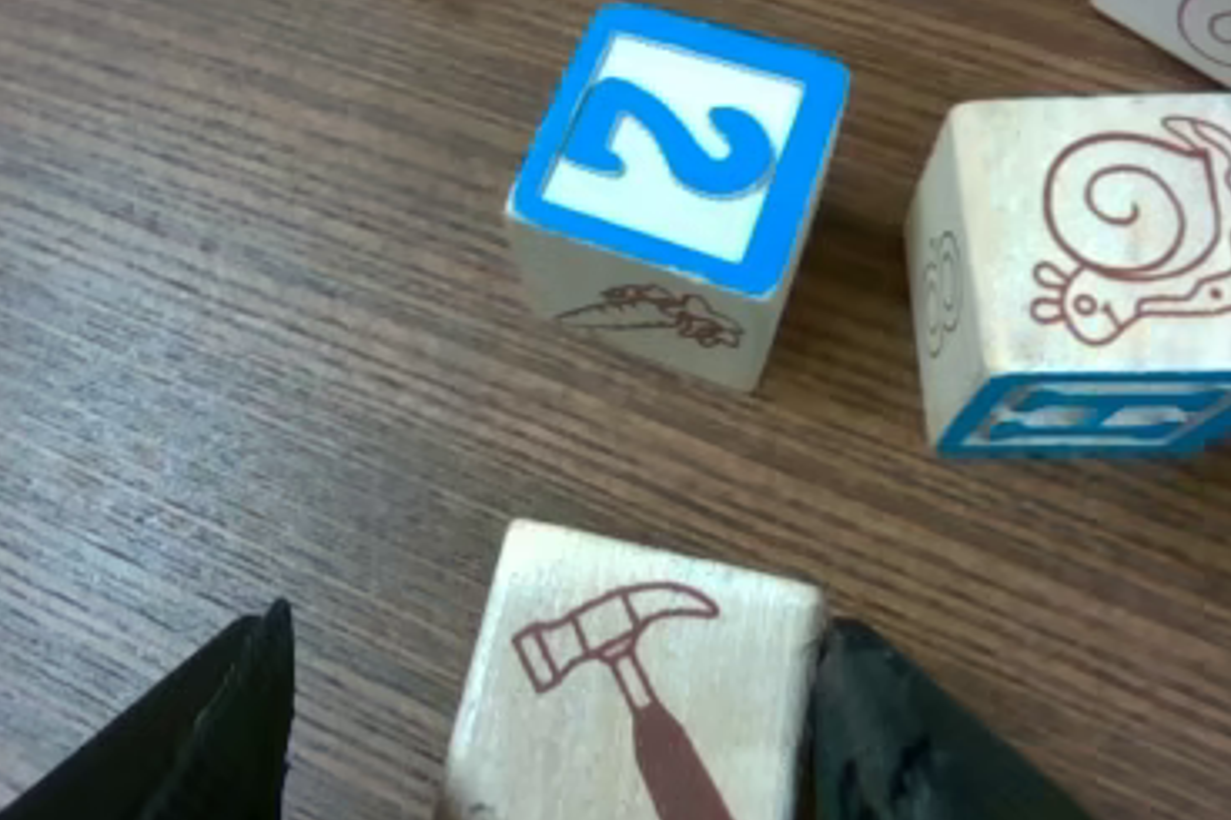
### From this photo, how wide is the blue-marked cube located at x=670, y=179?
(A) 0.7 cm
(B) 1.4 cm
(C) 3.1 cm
C

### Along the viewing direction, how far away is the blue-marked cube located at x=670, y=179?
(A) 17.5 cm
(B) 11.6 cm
B

